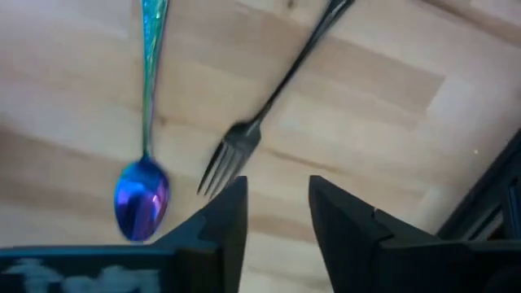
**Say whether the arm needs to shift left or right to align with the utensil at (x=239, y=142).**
Left.

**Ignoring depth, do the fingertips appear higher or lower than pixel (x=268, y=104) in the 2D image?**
Lower.

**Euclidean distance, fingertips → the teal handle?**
0.126 metres.

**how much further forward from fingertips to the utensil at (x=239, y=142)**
0.093 metres.

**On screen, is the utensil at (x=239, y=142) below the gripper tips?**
No.

